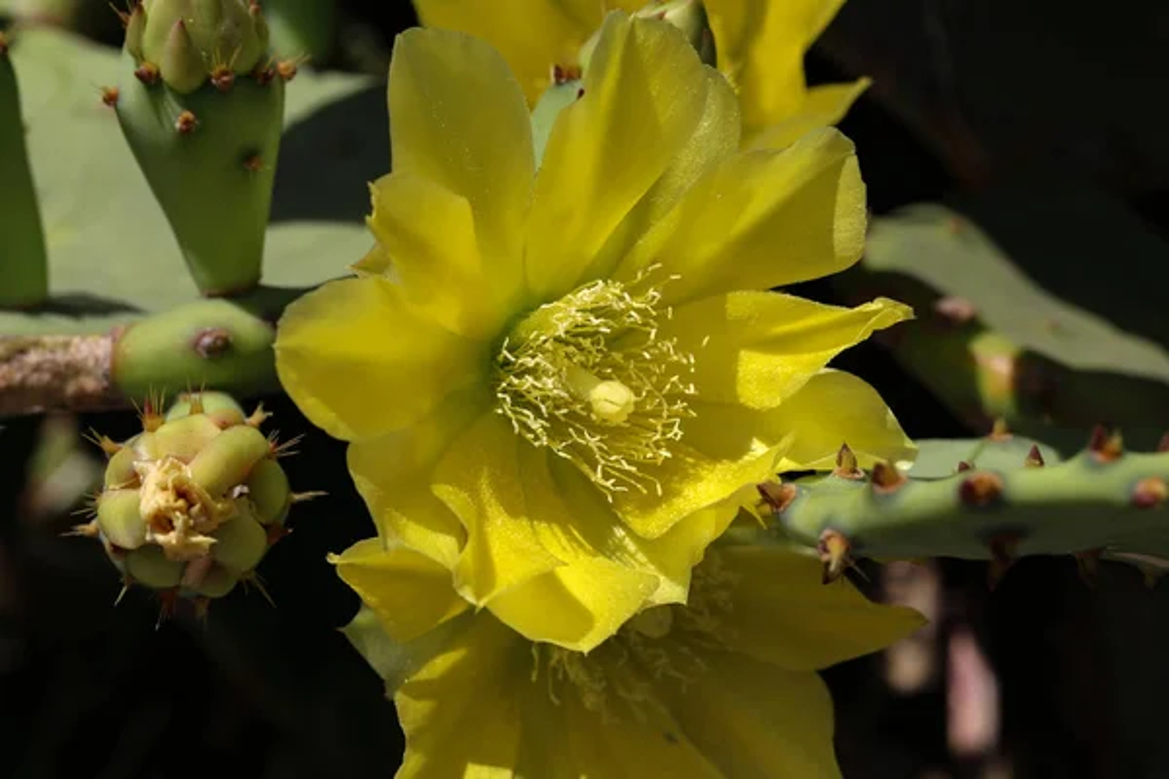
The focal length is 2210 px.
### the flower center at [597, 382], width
It measures about 29 millimetres.

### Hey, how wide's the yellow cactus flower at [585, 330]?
The yellow cactus flower at [585, 330]: about 75 millimetres.

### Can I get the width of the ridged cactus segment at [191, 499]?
About 25 millimetres, judging by the image.

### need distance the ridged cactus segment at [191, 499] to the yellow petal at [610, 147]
It comes to 69 millimetres.

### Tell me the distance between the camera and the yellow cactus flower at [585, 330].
Estimated at 299 millimetres.

